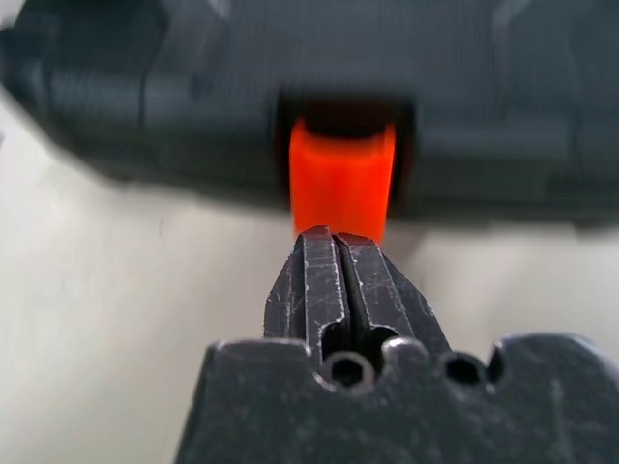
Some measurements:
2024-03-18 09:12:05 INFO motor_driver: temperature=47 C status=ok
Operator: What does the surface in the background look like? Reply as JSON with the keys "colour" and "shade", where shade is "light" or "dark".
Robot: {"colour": "off-white", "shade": "light"}
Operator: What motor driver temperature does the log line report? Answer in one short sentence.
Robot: The log reports a temperature of 47 C.
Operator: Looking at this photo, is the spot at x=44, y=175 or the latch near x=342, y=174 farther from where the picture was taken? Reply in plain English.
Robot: Out of the spot at x=44, y=175 and the latch near x=342, y=174, the one further from the camera is the spot at x=44, y=175.
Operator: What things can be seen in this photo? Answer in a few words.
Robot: Dark case, orange latch, black gripper jaws
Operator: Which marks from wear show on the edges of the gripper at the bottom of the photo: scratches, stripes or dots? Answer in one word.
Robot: Scratches
